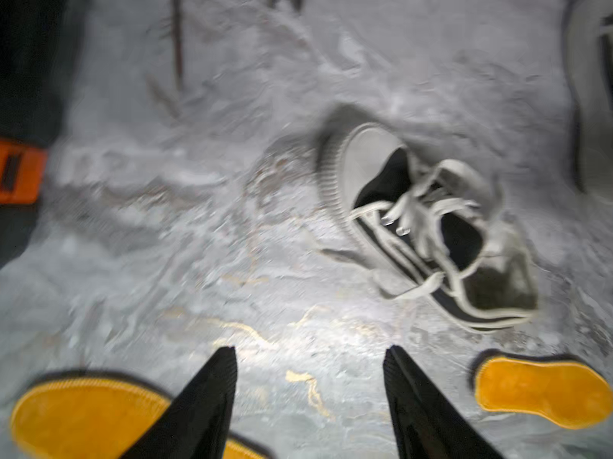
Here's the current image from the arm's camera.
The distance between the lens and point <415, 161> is 0.223 meters.
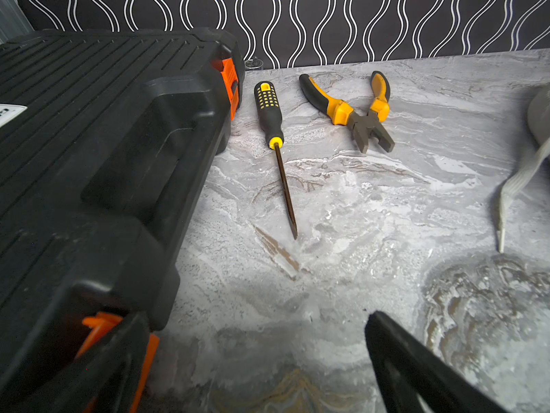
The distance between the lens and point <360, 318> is 0.148 meters.
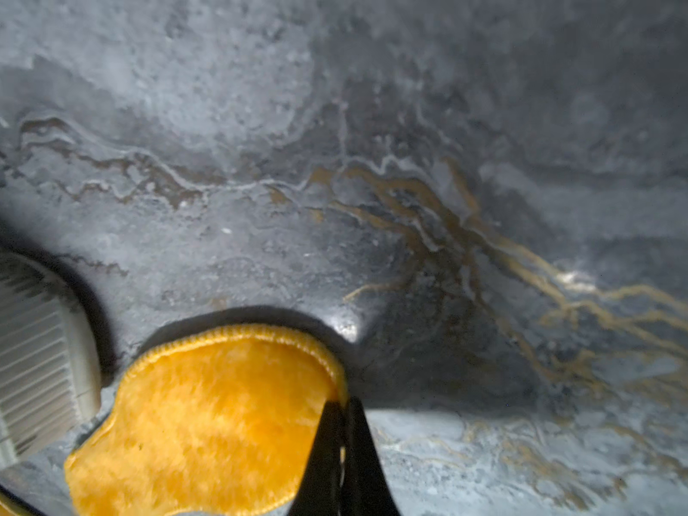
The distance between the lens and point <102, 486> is 0.158 meters.
